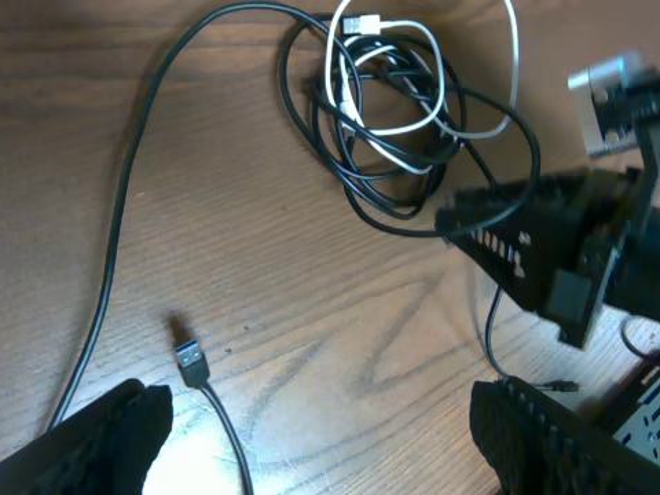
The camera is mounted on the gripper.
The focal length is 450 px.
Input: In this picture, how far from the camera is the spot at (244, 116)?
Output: The camera is 28cm from the spot at (244, 116).
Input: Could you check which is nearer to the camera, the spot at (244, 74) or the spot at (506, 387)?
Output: The closer one is the spot at (506, 387).
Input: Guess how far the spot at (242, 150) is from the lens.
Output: 28cm or so.
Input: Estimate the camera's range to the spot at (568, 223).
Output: Its depth is about 21cm.
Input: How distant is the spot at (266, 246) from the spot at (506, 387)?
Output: Close to 21cm.
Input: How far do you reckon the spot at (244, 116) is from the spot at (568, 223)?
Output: Somewhere around 20cm.
